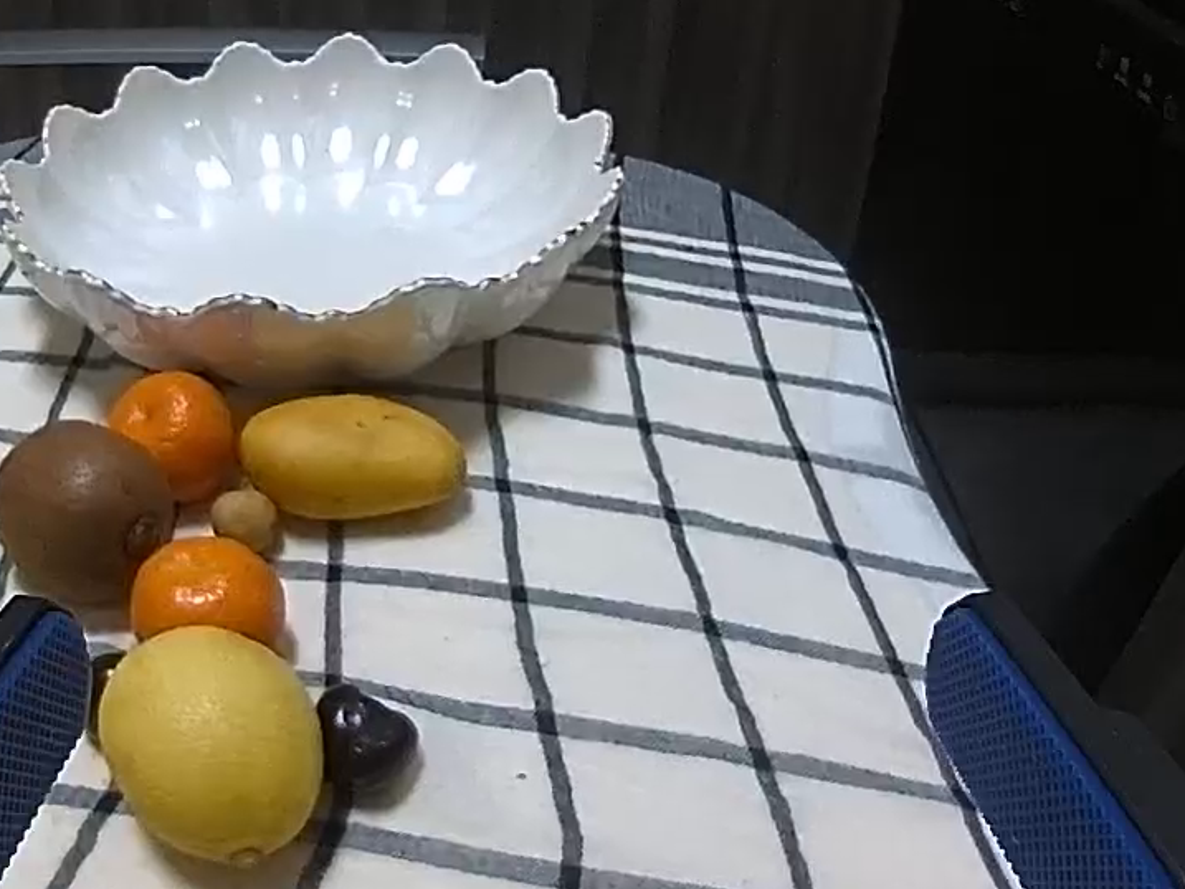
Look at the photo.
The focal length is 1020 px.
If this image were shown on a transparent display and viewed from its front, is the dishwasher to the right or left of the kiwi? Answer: Right.
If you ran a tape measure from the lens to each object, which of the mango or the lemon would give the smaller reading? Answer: The lemon.
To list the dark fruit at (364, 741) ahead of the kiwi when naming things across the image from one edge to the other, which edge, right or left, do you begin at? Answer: Right.
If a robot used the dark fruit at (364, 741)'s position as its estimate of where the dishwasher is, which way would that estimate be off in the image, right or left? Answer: Left.
